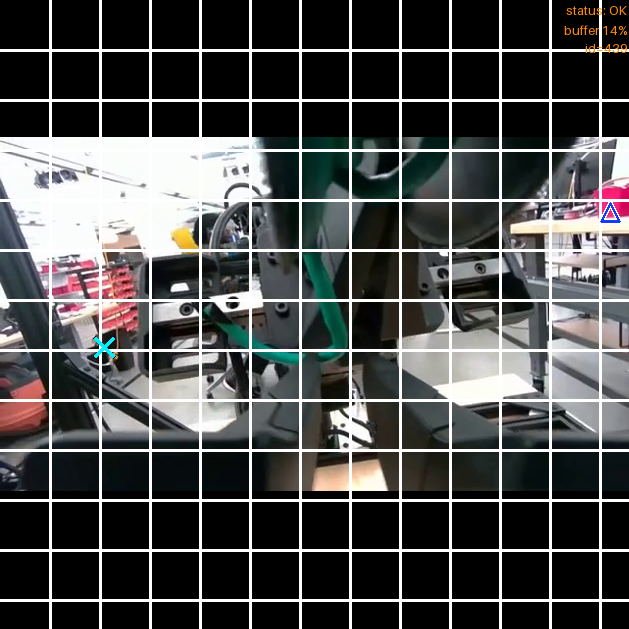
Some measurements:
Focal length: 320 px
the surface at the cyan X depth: 3.32 m.
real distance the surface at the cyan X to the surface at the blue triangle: 4.00 m.
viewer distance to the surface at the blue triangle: 1.15 m.
